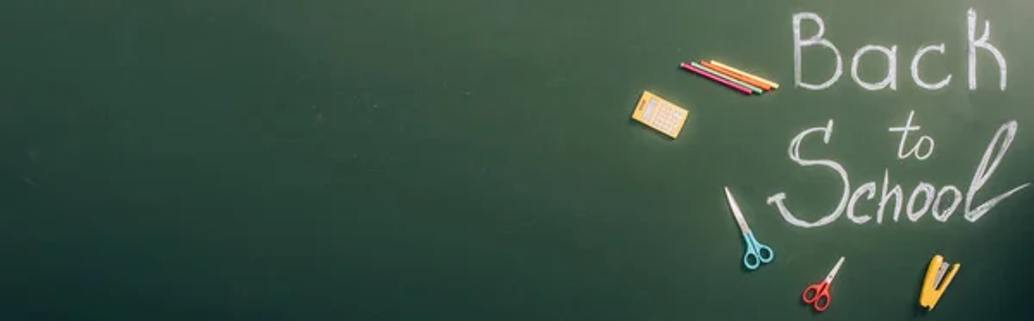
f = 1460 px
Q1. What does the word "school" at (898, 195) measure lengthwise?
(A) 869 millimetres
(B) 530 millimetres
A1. B

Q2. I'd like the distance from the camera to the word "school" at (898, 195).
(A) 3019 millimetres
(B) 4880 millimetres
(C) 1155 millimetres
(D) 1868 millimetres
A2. A

